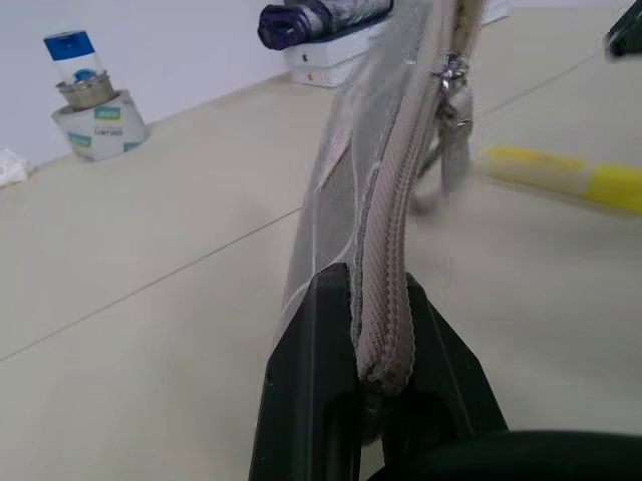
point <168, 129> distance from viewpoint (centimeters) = 52.7
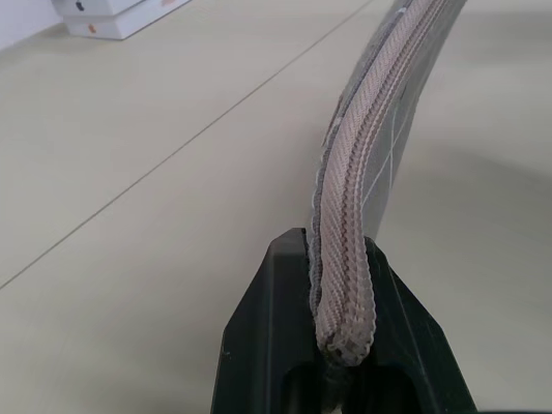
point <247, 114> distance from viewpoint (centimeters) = 29.5
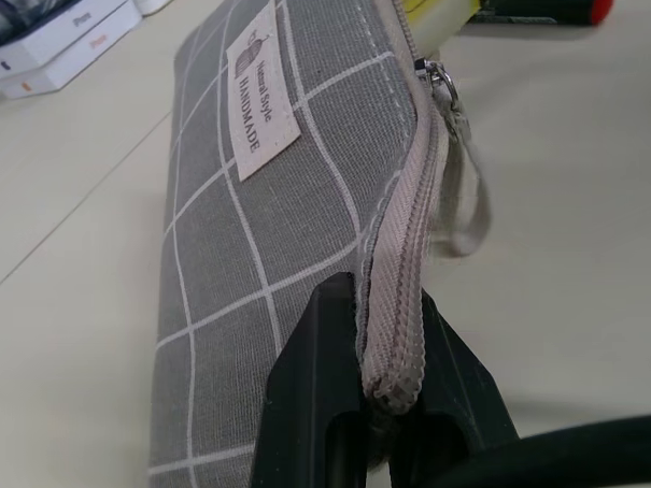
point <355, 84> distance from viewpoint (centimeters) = 11.3
